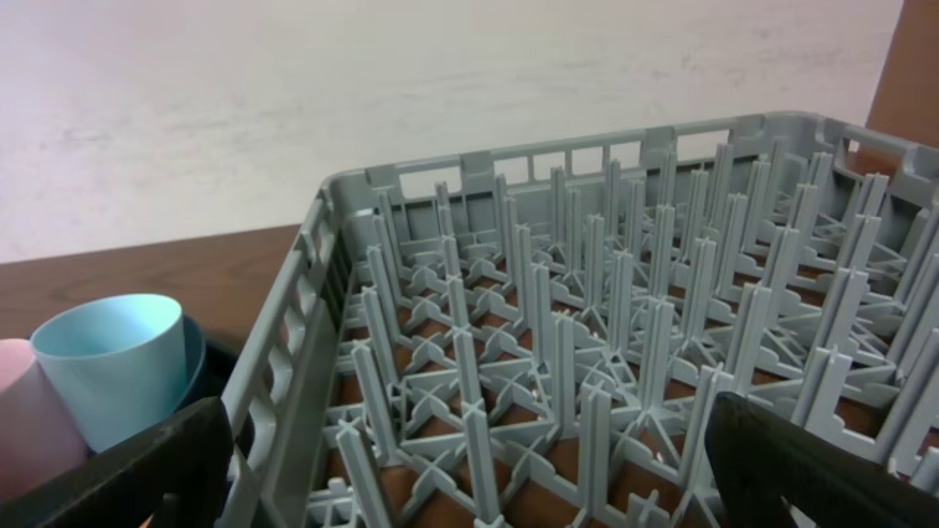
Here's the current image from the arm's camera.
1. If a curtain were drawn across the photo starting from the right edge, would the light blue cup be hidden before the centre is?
no
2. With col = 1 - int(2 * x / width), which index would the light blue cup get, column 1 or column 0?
column 1
